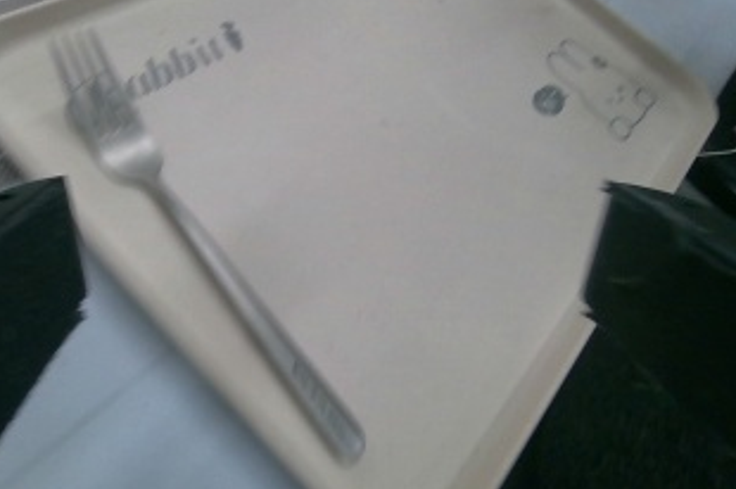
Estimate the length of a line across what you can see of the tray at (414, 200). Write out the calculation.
Physical span ≈ 28.1 cm
Edge pixels: (50, 0), (592, 323)
Span in pixels = √((592 - 50)² + (323 - 0)²) = 631 px
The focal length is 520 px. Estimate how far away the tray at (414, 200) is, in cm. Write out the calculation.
Distance = focal length · physical span / span in pixels = 520 · 28.1 / 631 = 23.2 cm
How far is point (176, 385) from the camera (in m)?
0.178
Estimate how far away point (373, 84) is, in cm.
27.3
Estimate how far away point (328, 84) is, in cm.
26.4
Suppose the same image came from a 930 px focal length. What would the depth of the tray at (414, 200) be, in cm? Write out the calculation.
Distance = focal length · physical span / span in pixels = 930 · 28.1 / 631 = 41.4 cm
